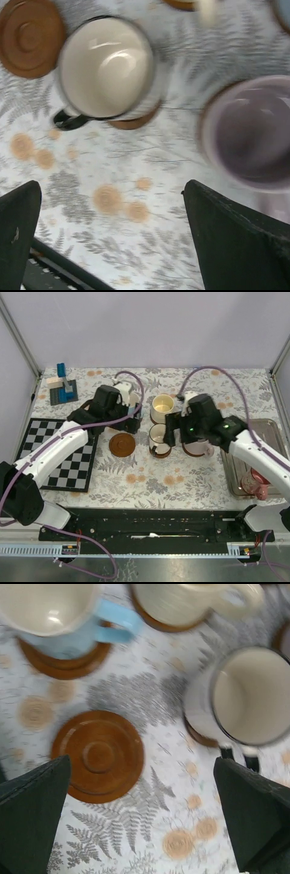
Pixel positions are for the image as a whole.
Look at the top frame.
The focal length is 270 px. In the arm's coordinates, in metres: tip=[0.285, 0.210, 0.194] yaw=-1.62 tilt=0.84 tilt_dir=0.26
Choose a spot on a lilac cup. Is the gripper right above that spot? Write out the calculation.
Lilac cup: at (268, 131)
Where the gripper would land: (164, 154)
Error right in the picture ≈ 0.109 m
Error up in the picture ≈ 0.028 m
Picture right, in the arm's axes = (cos(yaw), sin(yaw)) = (cos(-1.62), sin(-1.62)) = (-0.049, -0.999)
Picture up, in the arm's axes = (-sin(yaw), cos(yaw)) = (0.999, -0.049)
Move = error right · picture right + error up · picture up = 0.109 · (-0.049, -0.999) + 0.028 · (0.999, -0.049) = (0.023, -0.110) m
New position = tip + move = (0.285, 0.210) + (0.023, -0.110) = (0.308, 0.100) m
Distance to move = √(0.023² + (-0.110)²) = 0.112 m
Lined up (within 0.02 m)? 0.112 ≥ 0.02, so no
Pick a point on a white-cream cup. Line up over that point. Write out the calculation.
White-cream cup: at (106, 65)
Where the gripper would land: (164, 154)
Error right in the picture ≈ -0.042 m
Error up in the picture ≈ 0.089 m
Picture right, in the arm's axes = (cos(yaw), sin(yaw)) = (cos(-1.62), sin(-1.62)) = (-0.049, -0.999)
Picture up, in the arm's axes = (-sin(yaw), cos(yaw)) = (0.999, -0.049)
Move = error right · picture right + error up · picture up = -0.042 · (-0.049, -0.999) + 0.089 · (0.999, -0.049) = (0.091, 0.038) m
New position = tip + move = (0.285, 0.210) + (0.091, 0.038) = (0.376, 0.248) m
Distance to move = √(0.091² + 0.038²) = 0.099 m
Lined up already (within 0.02 m)? 0.099 ≥ 0.02, so no
